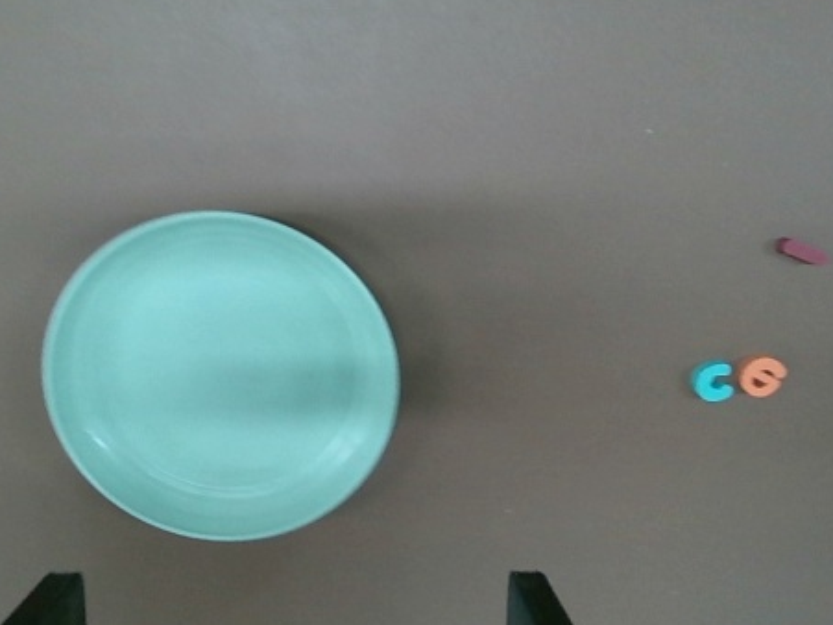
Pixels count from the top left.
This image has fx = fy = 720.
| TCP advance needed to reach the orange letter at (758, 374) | 10.5 in |
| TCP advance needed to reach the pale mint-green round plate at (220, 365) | 10.2 in |
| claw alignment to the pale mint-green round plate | 2.5 in to the left, 0.4 in up |
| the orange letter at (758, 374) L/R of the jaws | Right |
